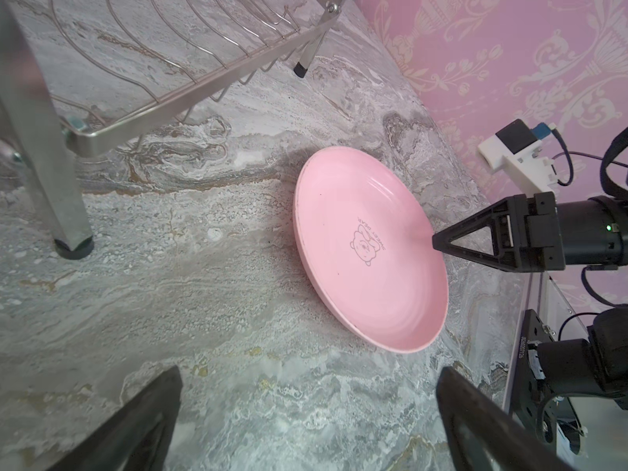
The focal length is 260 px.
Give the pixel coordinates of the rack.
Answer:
(69,244)

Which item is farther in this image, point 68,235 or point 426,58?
point 426,58

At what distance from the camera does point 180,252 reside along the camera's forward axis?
176 millimetres

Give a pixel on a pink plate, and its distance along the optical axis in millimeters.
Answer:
[367,252], 278 millimeters

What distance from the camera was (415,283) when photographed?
0.29 m

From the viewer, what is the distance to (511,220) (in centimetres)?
24.6

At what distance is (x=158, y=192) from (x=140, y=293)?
67mm

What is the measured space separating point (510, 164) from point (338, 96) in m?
0.23

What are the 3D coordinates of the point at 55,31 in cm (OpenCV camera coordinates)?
(-18.8, -13.8, 18.5)

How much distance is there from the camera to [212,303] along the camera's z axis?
6.89 inches

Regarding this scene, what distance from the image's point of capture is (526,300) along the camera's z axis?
474mm

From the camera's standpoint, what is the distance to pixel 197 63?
0.826 feet

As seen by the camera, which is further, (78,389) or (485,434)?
(78,389)

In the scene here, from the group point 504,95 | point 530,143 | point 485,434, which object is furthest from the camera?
point 504,95

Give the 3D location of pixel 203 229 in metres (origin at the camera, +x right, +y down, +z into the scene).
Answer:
(-0.081, -0.004, 0.191)

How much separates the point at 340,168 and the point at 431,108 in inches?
19.03

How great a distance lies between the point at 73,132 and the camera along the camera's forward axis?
0.287ft

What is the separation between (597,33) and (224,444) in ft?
2.43

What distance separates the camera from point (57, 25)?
181 mm
